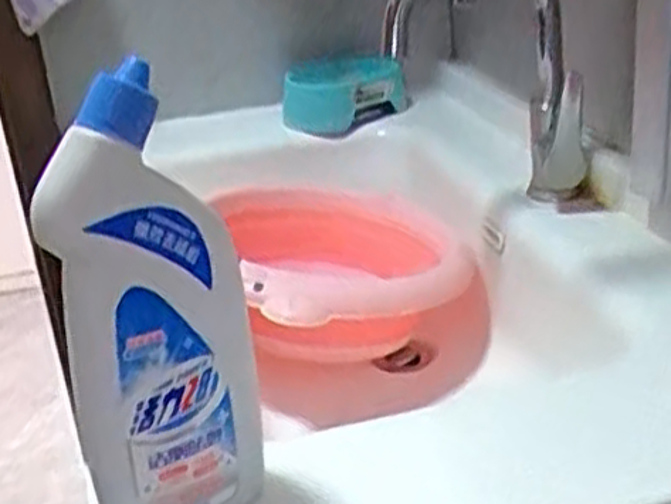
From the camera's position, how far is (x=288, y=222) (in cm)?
107.9

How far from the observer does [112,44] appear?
1.236 meters

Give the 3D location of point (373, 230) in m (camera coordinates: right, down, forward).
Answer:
(0.042, -0.023, 1.045)

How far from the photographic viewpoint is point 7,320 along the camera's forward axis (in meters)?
2.355

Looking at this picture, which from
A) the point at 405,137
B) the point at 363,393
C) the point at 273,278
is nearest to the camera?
the point at 273,278

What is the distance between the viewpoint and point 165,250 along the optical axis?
460 millimetres

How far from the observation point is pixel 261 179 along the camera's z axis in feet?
3.773

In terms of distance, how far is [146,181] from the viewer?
0.445 metres

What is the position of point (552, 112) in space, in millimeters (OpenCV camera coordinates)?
(223, -143, 984)

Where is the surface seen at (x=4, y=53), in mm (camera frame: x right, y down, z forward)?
(-407, -245, 1218)

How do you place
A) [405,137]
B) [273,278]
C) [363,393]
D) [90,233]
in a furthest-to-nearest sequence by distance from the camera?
[405,137] > [363,393] > [273,278] > [90,233]

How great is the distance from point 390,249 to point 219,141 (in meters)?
0.307

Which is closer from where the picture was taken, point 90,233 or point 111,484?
point 90,233

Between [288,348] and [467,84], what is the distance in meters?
0.416

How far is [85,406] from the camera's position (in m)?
0.485

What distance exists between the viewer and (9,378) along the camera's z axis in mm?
2169

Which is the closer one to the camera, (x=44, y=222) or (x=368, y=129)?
(x=44, y=222)

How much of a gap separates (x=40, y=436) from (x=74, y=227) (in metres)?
1.740

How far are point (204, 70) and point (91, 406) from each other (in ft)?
2.654

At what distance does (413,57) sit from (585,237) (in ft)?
1.408

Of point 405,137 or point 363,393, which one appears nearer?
point 363,393

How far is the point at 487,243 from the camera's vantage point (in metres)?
0.926

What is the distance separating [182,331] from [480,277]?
50.1 cm
